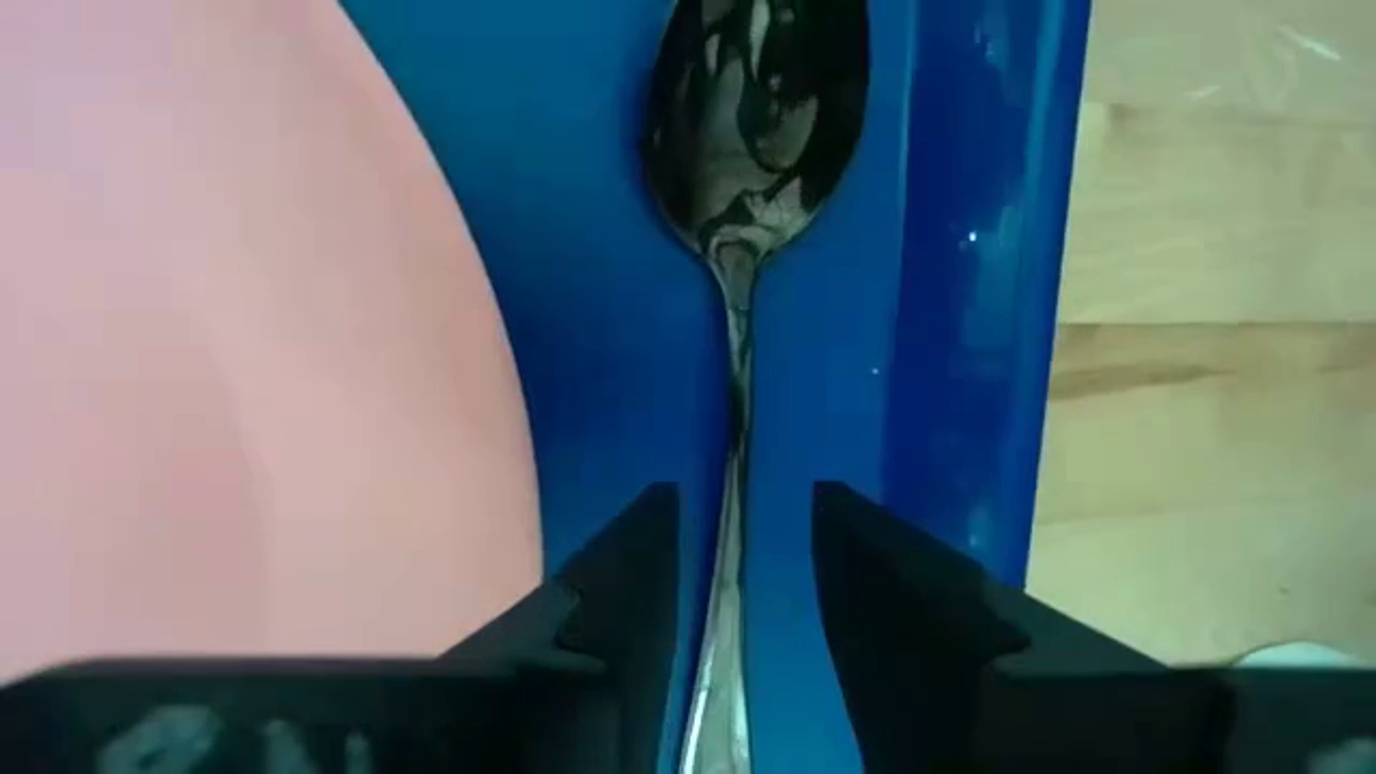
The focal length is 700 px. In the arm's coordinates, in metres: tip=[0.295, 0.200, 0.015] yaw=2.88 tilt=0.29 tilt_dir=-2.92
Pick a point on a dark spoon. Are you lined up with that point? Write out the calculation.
Dark spoon: pixel (757, 108)
Where the gripper would land: (718, 466)
Error right in the picture ≈ 0.003 m
Error up in the picture ≈ 0.060 m
Picture right, in the arm's axes = (cos(yaw), sin(yaw)) = (cos(2.88), sin(2.88)) = (-0.966, 0.259)
Picture up, in the arm's axes = (-sin(yaw), cos(yaw)) = (-0.259, -0.966)
Move = error right × picture right + error up × picture up = 0.003 × (-0.966, 0.259) + 0.060 × (-0.259, -0.966) = (-0.018, -0.057) m
Target = tip + move = (0.295, 0.200) + (-0.018, -0.057) = (0.277, 0.143) m
Length of the move = √((-0.018)² + (-0.057)²) = 0.060 m
Lined up (within 0.02 m)? 0.060 ≥ 0.02, so no
